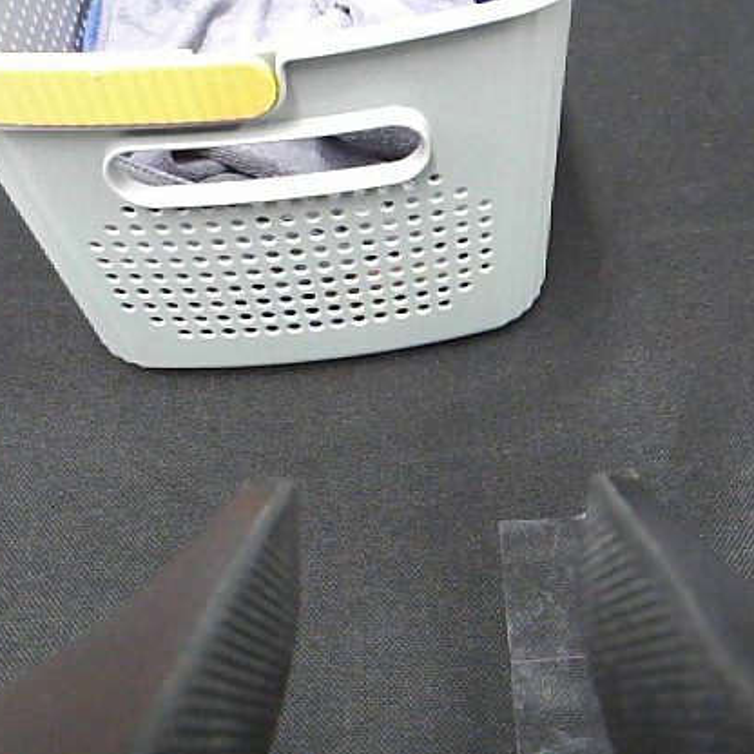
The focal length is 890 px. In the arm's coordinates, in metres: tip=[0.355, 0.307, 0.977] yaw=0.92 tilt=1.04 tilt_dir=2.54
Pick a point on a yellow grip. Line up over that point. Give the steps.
Yellow grip: pixel (96, 89)
Going straight down, the gripper lands: below the picture
Error right in the picture ≈ -0.118 m
Error up in the picture ≈ 0.193 m
Picture right, in the arm's axes = (cos(yaw), sin(yaw)) = (cos(0.92), sin(0.92)) = (0.606, 0.796)
Picture up, in the arm's axes = (-sin(yaw), cos(yaw)) = (-0.796, 0.606)
Move = error right × picture right + error up × picture up = -0.118 × (0.606, 0.796) + 0.193 × (-0.796, 0.606) = (-0.225, 0.023) m
New position = tip + move = (0.355, 0.307) + (-0.225, 0.023) = (0.130, 0.330) m
Distance to move = √((-0.225)² + 0.023²) = 0.226 m
Lined up before moving (within 0.02 m)? 0.226 ≥ 0.02, so no
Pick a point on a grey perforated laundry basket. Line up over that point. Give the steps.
Grey perforated laundry basket: pixel (314, 258)
Going straight down, the gripper lands: below the picture
Error right in the picture ≈ -0.062 m
Error up in the picture ≈ 0.204 m
Picture right, in the arm's axes = (cos(yaw), sin(yaw)) = (cos(0.92), sin(0.92)) = (0.606, 0.796)
Picture up, in the arm's axes = (-sin(yaw), cos(yaw)) = (-0.796, 0.606)
Move = error right × picture right + error up × picture up = -0.062 × (0.606, 0.796) + 0.204 × (-0.796, 0.606) = (-0.200, 0.074) m
New position = tip + move = (0.355, 0.307) + (-0.200, 0.074) = (0.155, 0.381) m
Distance to move = √((-0.200)² + 0.074²) = 0.213 m
Lined up before moving (within 0.02 m)? 0.213 ≥ 0.02, so no
